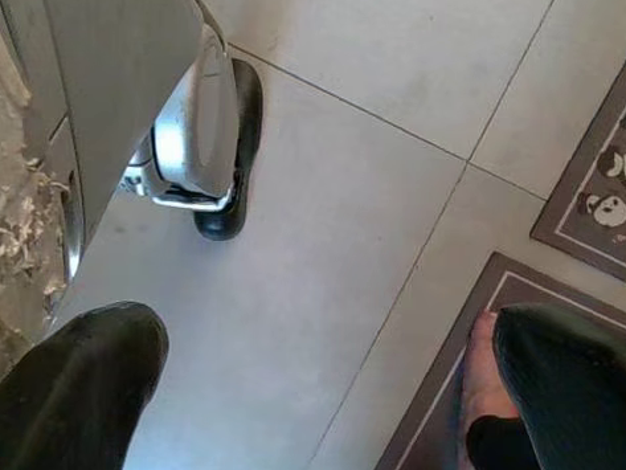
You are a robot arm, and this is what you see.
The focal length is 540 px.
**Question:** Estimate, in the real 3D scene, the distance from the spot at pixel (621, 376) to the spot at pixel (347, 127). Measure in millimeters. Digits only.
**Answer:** 560

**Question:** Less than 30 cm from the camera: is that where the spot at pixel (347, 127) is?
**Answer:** no

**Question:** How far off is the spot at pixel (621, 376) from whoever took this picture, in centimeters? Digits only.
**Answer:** 7.2

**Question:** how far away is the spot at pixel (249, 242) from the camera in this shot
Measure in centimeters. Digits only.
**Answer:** 62.6

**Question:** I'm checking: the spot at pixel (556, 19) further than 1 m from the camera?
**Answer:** no

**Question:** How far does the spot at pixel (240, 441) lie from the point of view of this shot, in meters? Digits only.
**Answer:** 0.677

